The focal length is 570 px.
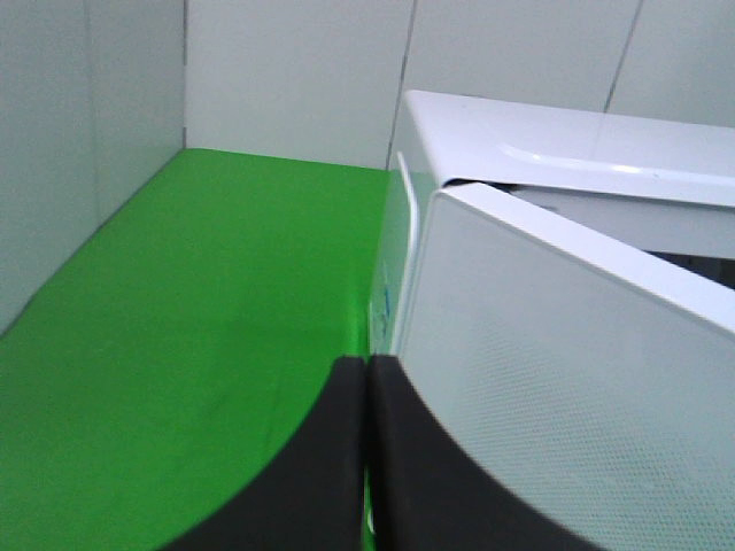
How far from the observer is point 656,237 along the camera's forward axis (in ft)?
0.954

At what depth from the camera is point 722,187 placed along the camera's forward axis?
0.299 m

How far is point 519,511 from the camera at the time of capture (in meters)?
0.066

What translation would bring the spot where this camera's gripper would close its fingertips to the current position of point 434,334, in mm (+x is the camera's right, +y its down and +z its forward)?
(34, 10, 158)

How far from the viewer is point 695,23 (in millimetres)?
858

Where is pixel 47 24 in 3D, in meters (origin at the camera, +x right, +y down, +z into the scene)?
(-0.293, -0.208, 0.527)

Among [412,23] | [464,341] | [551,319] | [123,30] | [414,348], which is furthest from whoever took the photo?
[412,23]

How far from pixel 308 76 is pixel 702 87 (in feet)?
2.039

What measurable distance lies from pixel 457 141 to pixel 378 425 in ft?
0.838

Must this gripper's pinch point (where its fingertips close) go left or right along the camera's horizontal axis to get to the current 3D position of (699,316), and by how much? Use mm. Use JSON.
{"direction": "right", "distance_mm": 105}

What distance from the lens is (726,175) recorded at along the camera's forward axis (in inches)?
12.45

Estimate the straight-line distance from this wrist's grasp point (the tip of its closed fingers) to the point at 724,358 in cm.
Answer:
12.1

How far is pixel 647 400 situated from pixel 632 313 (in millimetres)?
30

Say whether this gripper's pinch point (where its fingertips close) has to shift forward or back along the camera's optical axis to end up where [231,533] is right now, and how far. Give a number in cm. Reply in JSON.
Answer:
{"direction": "back", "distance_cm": 5.9}

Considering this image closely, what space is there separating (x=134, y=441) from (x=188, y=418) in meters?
0.043

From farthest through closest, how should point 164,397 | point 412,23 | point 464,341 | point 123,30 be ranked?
point 412,23, point 123,30, point 164,397, point 464,341

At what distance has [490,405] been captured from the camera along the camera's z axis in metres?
0.257

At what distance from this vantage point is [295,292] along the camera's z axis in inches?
25.46

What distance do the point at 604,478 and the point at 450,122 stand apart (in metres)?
0.227

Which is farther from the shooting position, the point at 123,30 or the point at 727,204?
the point at 123,30

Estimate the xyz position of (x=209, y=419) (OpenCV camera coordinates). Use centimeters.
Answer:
(-12.6, 13.7, 46.2)

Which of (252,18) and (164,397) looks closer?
(164,397)

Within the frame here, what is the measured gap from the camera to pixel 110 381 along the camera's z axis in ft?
1.603

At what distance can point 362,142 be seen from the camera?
0.964 metres

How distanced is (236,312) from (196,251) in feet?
0.466

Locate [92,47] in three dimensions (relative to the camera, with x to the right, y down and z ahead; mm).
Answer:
(-296, -220, 620)

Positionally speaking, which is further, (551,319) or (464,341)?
(464,341)
